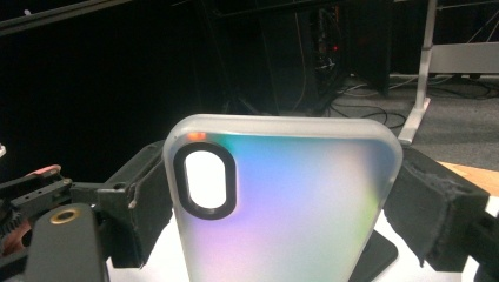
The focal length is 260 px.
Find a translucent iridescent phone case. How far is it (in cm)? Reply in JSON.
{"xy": [311, 167], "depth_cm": 7.1}
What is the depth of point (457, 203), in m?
0.063
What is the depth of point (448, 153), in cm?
125.5
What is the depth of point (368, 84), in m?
1.794
